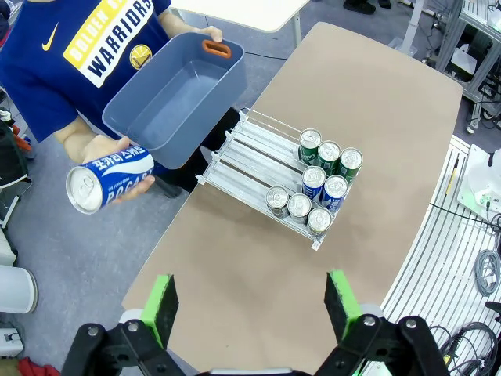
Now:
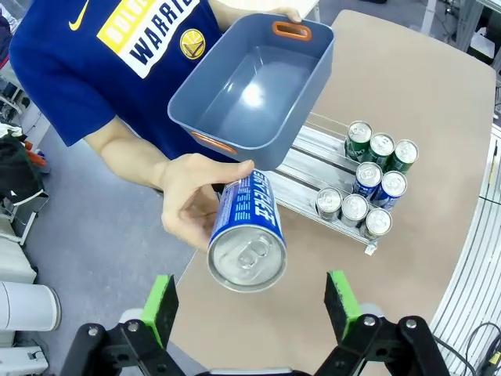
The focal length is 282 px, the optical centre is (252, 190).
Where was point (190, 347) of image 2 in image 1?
hidden
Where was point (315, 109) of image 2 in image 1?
[278, 115]
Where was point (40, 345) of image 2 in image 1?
[16, 327]
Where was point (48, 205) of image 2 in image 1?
[31, 190]
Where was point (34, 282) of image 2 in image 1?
[13, 264]
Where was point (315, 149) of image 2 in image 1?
[275, 152]
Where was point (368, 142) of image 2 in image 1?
[316, 148]
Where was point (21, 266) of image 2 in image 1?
[2, 249]
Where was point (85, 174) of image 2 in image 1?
[69, 162]
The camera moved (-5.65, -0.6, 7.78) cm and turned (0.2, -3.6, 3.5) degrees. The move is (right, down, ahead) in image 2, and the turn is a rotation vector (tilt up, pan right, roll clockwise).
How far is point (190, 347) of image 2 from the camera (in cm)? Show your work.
Same point in image 1: hidden, so can't triangulate
Estimated depth ≈ 63.0 cm
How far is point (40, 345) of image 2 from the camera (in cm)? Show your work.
Same point in image 1: (16, 327)
Lens distortion: too large to triangulate
Estimated depth ≈ 164.9 cm
